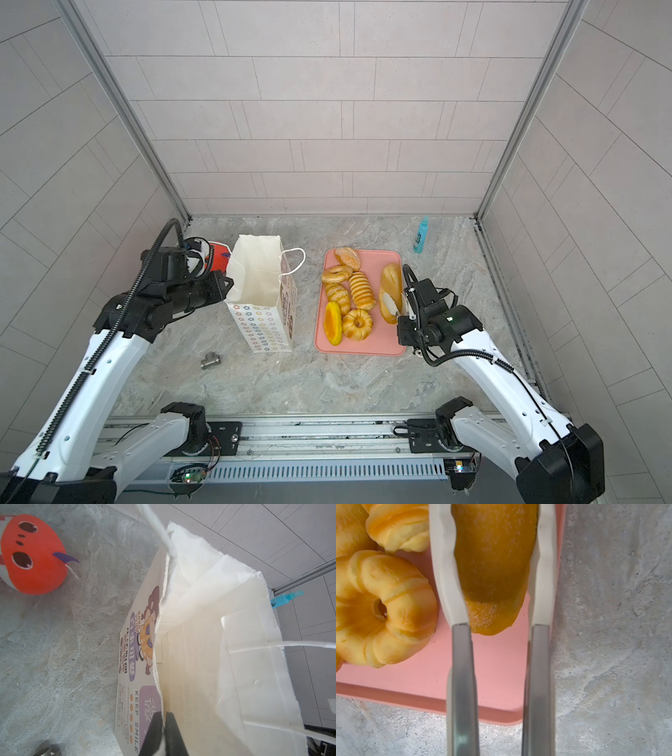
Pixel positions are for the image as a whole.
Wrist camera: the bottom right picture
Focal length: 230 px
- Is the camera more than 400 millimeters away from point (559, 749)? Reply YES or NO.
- NO
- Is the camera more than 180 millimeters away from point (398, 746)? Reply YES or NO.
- YES
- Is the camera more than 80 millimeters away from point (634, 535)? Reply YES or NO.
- YES
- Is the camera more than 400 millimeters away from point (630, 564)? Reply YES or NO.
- NO
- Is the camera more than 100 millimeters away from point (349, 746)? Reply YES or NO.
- YES
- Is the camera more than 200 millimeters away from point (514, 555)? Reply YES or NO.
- NO
